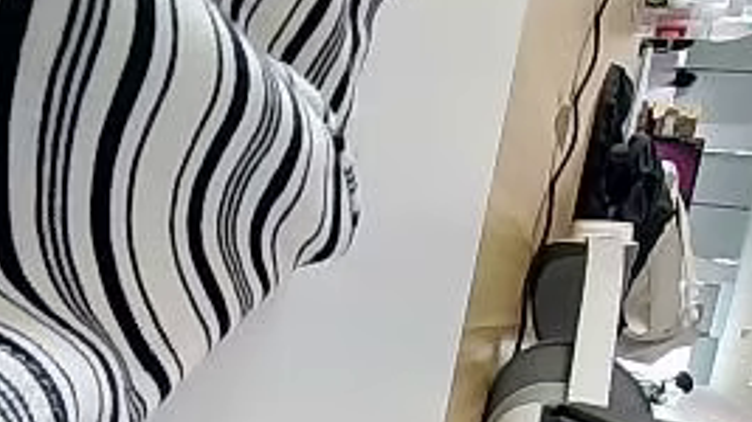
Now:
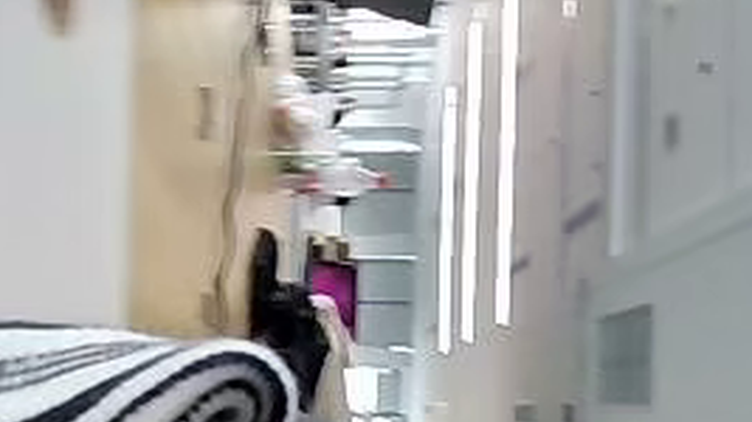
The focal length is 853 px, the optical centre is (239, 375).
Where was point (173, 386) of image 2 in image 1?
moved
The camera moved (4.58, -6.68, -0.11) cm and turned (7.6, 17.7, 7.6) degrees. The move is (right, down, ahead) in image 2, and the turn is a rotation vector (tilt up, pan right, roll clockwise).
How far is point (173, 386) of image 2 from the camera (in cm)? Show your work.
Same point in image 1: it moved, so can't triangulate
Estimated depth ≈ 7.9 cm
